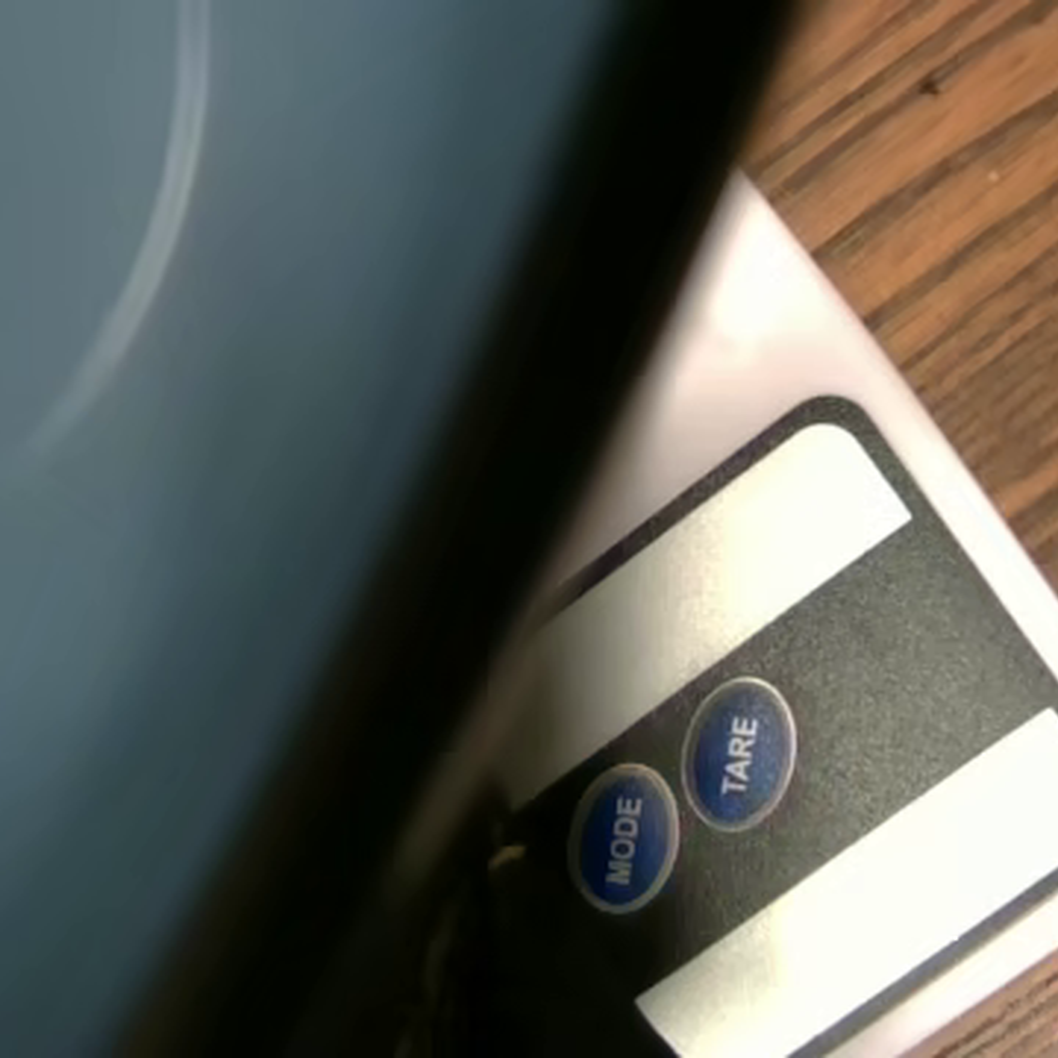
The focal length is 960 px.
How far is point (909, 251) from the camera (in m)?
0.109
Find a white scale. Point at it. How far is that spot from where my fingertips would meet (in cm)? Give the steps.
Where the fingertips would meet: at (481, 869), depth ≈ 9.5 cm
White scale: at (836, 780), depth ≈ 9.5 cm
Forward = object depth − fingertip depth = 9.5 − 9.5 = 0.0 cm
Right of the fingertips ≈ 3.5 cm
Down from the fingertips ≈ -0.9 cm
Distance = √(forward² + right² + down²) = √(0.0² + 3.5² + (-0.9)²) = 3.6 cm
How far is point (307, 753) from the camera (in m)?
0.116
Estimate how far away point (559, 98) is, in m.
0.111
